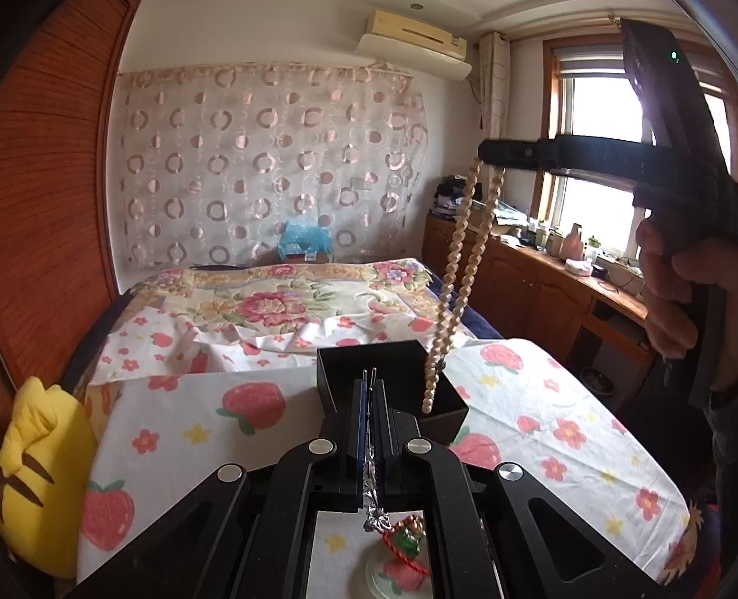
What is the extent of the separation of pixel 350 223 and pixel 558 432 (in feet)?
6.68

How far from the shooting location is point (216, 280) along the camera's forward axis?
4.025ft

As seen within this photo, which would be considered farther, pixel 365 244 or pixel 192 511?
pixel 365 244

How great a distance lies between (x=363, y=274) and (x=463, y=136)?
5.367 feet

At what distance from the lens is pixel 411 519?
195 millimetres

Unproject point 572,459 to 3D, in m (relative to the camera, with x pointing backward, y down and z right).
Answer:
(-0.253, 0.191, 0.250)

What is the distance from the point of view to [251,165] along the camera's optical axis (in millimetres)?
1727

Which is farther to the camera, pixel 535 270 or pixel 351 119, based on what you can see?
pixel 351 119

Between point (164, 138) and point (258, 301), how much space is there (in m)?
1.47

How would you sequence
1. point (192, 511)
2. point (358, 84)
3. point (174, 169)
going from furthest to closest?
point (358, 84) → point (174, 169) → point (192, 511)

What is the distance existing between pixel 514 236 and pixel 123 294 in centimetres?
217.7

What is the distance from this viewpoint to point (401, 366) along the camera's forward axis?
361 millimetres

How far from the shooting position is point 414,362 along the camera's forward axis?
357 millimetres

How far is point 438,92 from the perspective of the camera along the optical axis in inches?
74.07

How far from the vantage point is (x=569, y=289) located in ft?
3.90

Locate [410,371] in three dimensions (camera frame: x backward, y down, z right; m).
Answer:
(-0.361, 0.090, 0.053)

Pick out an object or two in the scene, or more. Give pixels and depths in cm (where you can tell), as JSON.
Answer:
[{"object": "box", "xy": [446, 397], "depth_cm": 29.5}, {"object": "pearls", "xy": [467, 279]}, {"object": "chain", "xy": [372, 506]}]

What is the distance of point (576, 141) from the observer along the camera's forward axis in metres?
0.10
